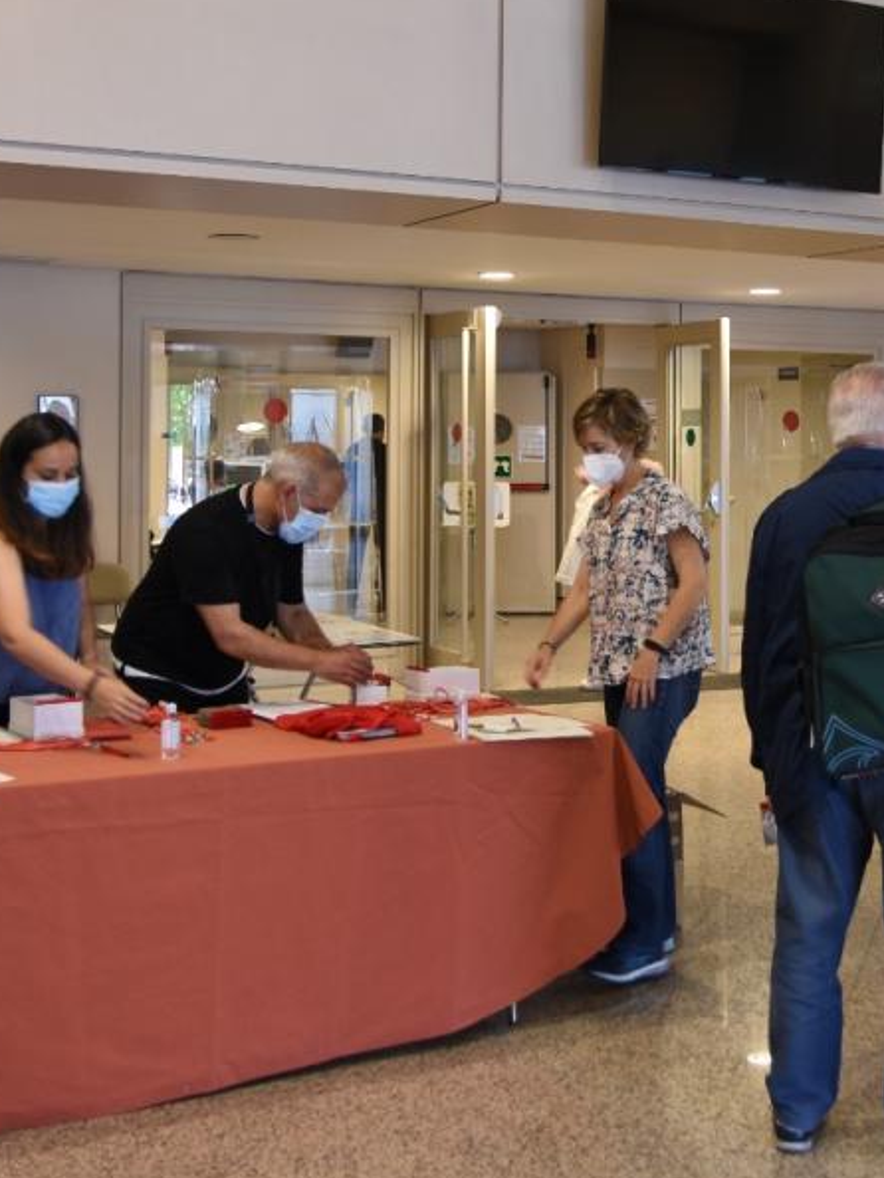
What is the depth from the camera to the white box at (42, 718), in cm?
418.0
